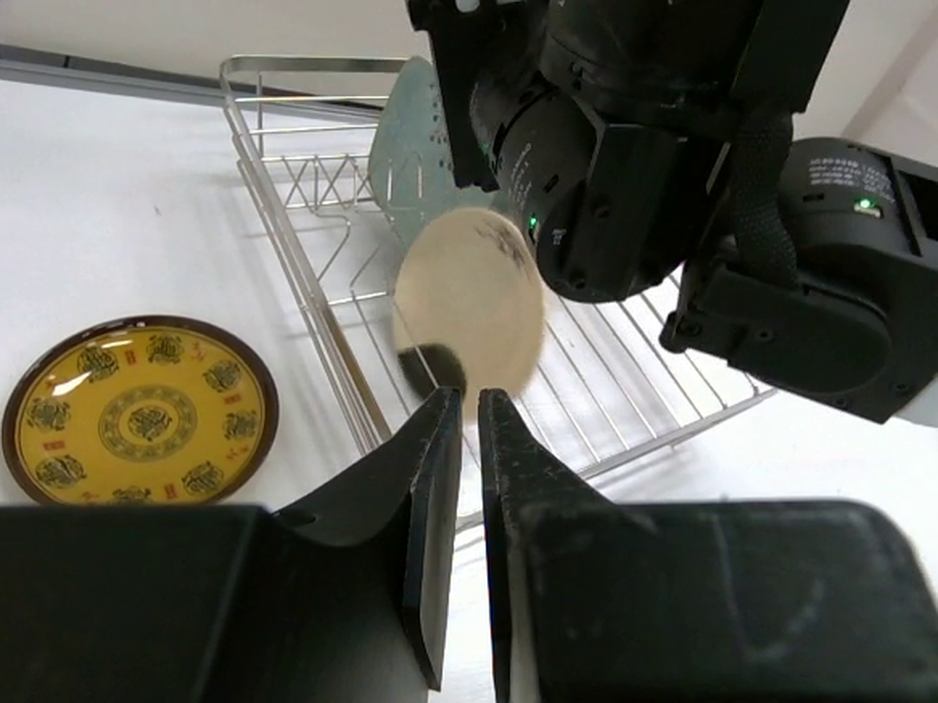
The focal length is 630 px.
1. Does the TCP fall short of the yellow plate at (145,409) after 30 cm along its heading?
nope
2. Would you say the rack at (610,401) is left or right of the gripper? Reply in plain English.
I'd say right.
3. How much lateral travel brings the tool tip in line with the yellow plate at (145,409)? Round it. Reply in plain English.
My estimate is 21 cm left.
